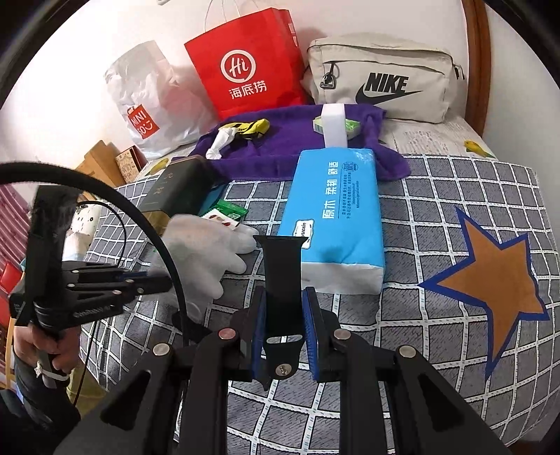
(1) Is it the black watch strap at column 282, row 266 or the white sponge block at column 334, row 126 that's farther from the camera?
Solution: The white sponge block is the farther one.
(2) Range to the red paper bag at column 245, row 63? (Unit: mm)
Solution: I'd say 344 millimeters.
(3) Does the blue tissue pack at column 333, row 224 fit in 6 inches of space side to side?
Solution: yep
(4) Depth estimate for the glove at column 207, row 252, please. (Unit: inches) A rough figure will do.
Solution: 8 inches.
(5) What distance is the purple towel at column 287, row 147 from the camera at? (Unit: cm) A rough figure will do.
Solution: About 35 centimeters.
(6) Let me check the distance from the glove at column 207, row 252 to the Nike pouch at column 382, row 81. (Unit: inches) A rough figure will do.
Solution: Somewhere around 17 inches.
